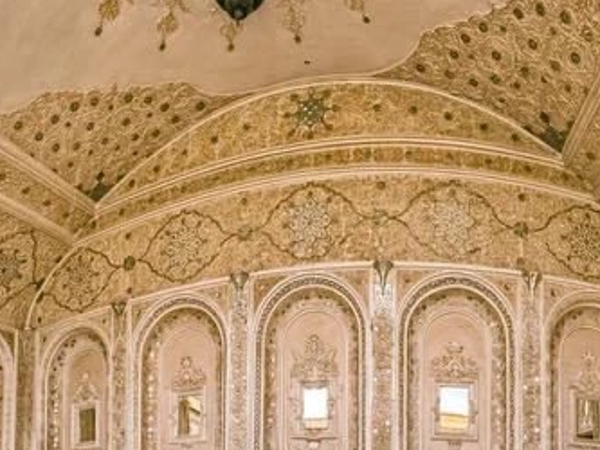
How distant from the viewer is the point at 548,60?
1047 centimetres

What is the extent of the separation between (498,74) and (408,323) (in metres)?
2.89

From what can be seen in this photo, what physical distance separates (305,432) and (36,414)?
13.1 feet

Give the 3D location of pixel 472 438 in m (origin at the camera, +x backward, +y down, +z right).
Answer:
(-11.58, 2.34, 1.89)

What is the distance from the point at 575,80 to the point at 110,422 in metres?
6.93

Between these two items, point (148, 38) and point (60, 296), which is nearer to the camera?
point (148, 38)

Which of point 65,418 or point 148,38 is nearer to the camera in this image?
point 148,38

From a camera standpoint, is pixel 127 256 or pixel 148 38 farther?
pixel 127 256

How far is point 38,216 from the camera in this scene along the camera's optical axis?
43.8ft

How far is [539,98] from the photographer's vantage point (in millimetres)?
11235

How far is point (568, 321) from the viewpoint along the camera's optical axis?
11.8m

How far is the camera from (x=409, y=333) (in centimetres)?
1184

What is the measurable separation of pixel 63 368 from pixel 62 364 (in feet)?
0.18

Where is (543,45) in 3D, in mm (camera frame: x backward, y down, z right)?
(-10327, -1747, 2370)

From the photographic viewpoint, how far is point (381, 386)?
11.7 metres

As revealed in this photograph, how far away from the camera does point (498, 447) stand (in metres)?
11.5

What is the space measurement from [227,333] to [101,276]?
7.28 ft

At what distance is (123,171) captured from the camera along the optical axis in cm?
1369

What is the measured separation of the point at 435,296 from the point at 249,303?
2.17 meters

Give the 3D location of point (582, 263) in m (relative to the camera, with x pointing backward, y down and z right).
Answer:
(-11.88, 0.44, 3.18)

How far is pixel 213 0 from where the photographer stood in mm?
10823
